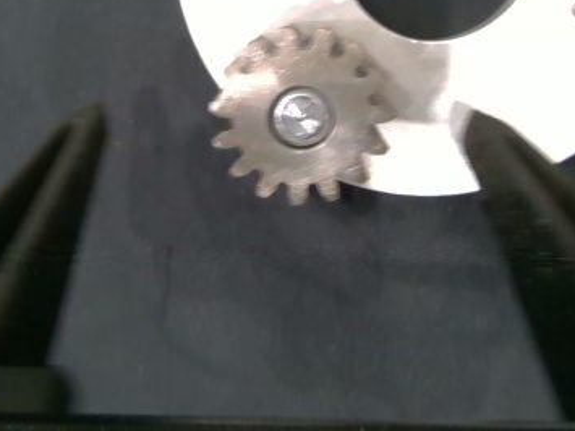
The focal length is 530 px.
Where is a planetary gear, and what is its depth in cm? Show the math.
Location: (302, 114)
Edges: (234, 63), (365, 164)
Size in the image = √((365 - 234)² + (164 - 63)²) = 165 px
Actual size ≈ 3.7 cm
Depth = focal length · actual size / size in the image = 530 · 3.7 / 165 = 11.9 cm
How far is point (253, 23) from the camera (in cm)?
14.2
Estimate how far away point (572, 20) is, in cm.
13.4
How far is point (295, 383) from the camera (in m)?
0.18
